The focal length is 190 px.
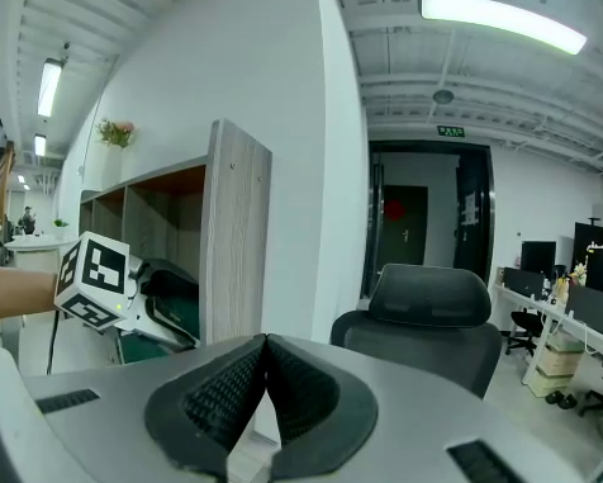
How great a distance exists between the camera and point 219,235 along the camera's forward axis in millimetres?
212

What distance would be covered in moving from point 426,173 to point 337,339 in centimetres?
518.3

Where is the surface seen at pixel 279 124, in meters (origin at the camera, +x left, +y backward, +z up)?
(0.035, -0.317, 0.213)

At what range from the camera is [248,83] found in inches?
13.32

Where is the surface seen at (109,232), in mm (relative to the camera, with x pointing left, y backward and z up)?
(621, -439, 32)

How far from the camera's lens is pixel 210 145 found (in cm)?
19.4

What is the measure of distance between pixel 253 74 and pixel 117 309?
1.617 ft

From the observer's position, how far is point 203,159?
20.6 cm

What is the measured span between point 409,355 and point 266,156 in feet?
2.097

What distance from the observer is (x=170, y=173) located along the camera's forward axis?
0.233m

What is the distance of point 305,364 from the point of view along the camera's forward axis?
0.079m

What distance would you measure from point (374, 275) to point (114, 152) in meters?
3.725

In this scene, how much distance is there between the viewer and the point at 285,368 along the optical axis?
9.0cm

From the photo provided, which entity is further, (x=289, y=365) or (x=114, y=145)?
(x=114, y=145)

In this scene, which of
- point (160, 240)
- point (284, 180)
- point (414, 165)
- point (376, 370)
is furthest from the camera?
point (414, 165)

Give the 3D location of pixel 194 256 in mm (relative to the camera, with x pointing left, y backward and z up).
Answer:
(237, -383, -34)

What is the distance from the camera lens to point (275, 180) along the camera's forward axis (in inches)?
12.64

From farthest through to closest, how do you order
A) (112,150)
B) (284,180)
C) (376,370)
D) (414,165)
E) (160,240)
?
1. (414,165)
2. (112,150)
3. (160,240)
4. (284,180)
5. (376,370)

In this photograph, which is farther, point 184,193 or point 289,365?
point 184,193

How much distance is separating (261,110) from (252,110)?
23mm

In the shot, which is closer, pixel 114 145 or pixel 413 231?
pixel 114 145

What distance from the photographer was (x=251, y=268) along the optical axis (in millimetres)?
285

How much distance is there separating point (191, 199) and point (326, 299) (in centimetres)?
36.6
